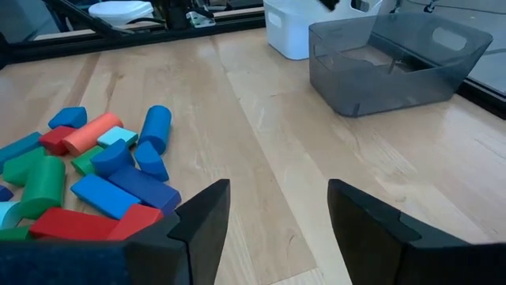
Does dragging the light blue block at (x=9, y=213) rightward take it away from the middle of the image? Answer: no
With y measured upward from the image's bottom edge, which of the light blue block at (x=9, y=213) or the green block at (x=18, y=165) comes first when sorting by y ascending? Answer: the light blue block
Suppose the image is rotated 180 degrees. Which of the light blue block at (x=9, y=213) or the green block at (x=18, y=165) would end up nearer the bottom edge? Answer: the green block
